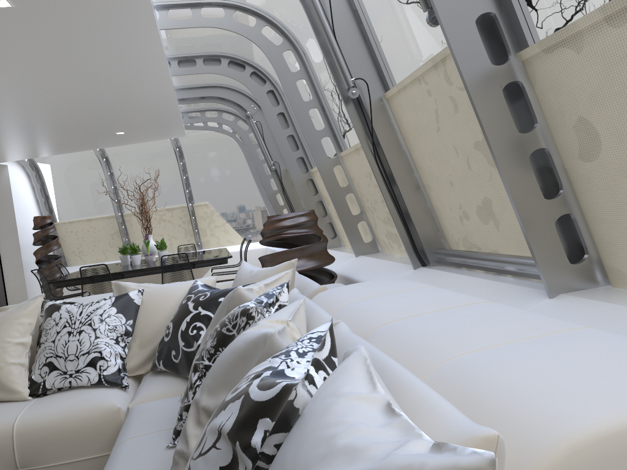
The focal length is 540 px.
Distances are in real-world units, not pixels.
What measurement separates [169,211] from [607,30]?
10670 mm

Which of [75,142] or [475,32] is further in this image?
[75,142]

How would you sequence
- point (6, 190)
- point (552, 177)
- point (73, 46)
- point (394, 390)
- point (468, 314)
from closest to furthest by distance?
1. point (394, 390)
2. point (468, 314)
3. point (552, 177)
4. point (73, 46)
5. point (6, 190)

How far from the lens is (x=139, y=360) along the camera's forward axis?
2.88m

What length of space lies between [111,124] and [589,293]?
24.4ft

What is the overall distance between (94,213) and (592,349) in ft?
39.1

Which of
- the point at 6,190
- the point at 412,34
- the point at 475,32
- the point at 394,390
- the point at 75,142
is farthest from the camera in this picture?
the point at 6,190

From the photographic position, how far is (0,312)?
9.54 ft

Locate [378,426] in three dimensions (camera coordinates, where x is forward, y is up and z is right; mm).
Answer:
(744, -263, 89)

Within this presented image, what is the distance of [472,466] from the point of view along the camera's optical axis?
0.51 m

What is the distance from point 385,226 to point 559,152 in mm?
2666

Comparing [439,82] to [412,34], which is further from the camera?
[412,34]

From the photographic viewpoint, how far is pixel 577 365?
40.5 inches

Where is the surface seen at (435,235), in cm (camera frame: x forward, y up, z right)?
(372, -1, 84)

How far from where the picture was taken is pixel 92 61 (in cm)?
515

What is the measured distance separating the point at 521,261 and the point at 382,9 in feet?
5.60

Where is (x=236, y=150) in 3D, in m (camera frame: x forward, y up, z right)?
(11.24, 1.76, -1.60)

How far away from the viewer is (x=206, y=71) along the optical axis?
650cm

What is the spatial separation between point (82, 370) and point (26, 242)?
9382 millimetres

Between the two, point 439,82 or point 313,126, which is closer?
point 439,82

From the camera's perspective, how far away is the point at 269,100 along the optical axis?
664cm

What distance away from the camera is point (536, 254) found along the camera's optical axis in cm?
225

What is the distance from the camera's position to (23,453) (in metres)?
2.34
